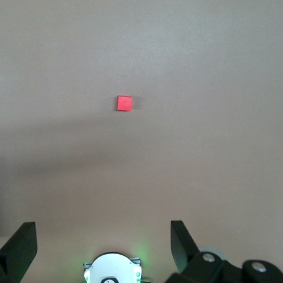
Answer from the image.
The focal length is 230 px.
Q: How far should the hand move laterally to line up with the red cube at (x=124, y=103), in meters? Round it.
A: Right: 0.03 m
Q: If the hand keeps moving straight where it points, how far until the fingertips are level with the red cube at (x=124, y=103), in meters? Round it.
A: 0.43 m
